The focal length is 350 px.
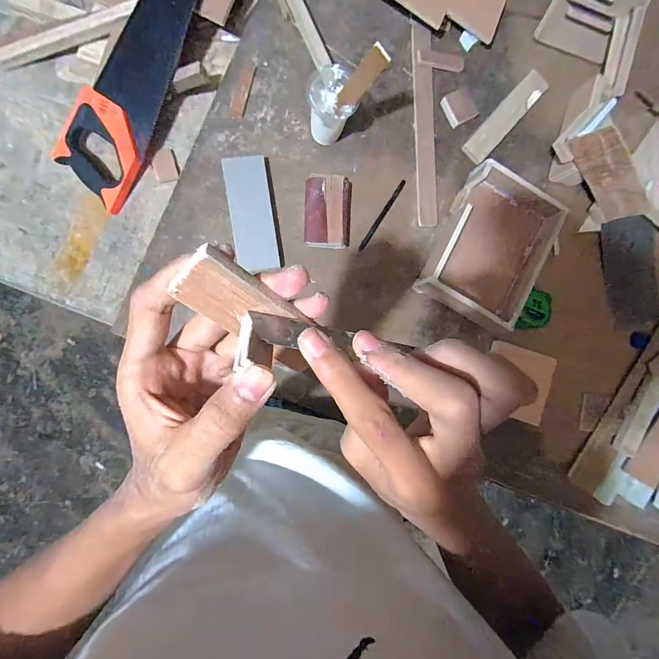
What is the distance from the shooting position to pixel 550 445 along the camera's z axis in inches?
24.31

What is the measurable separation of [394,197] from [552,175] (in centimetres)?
29.3

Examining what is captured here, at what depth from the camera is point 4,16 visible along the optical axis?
21.10 inches

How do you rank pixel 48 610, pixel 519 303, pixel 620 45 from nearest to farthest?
pixel 48 610 → pixel 519 303 → pixel 620 45

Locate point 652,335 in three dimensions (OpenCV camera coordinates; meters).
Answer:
(0.597, 0.011, 0.644)

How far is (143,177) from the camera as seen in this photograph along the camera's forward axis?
1.827 feet

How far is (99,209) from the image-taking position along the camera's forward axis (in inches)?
21.97

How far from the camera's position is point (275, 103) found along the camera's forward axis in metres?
0.54

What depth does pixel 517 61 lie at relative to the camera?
0.60 meters

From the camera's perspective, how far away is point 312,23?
53.7 centimetres

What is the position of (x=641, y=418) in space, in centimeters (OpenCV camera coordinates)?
(53.9, 15.5, 60.4)

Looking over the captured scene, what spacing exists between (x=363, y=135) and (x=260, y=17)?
0.792 ft

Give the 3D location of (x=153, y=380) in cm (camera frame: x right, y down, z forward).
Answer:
(-8.8, 2.5, 17.4)

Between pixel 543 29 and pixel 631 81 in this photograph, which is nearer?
pixel 543 29

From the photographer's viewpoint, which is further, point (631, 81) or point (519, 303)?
point (631, 81)

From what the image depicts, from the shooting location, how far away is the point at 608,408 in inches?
24.04

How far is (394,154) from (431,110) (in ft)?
0.31

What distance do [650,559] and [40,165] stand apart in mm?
2620

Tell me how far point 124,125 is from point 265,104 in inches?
8.43

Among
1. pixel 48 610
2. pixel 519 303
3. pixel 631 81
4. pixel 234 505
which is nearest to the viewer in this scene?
pixel 48 610

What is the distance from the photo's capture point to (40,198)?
1.802ft

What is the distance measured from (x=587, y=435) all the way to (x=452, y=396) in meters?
0.64

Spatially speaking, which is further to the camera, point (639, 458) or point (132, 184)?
point (639, 458)
